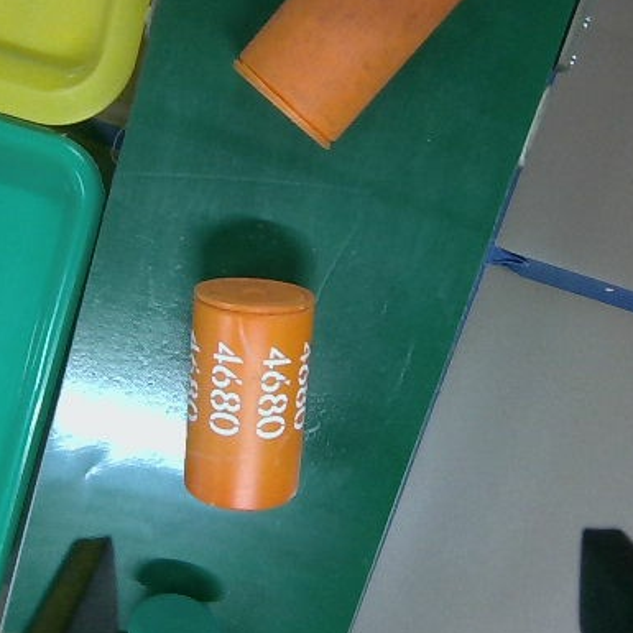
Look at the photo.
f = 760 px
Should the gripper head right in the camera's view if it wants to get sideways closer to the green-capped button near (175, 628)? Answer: no
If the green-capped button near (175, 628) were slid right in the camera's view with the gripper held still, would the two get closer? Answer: yes
